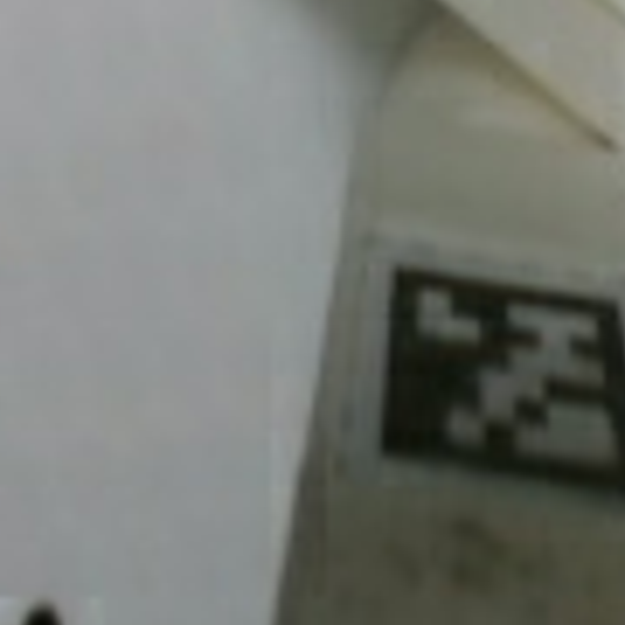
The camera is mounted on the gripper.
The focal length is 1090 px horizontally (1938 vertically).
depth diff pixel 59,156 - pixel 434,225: 50 mm.
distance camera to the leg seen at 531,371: 87 mm.
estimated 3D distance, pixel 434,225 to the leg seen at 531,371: 18 mm.
